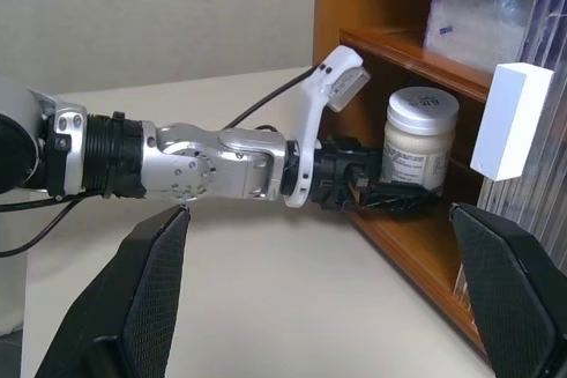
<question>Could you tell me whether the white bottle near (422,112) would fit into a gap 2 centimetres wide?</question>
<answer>no</answer>
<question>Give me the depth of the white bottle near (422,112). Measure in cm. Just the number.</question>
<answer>34.1</answer>
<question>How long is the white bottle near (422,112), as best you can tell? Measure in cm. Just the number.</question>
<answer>7.9</answer>
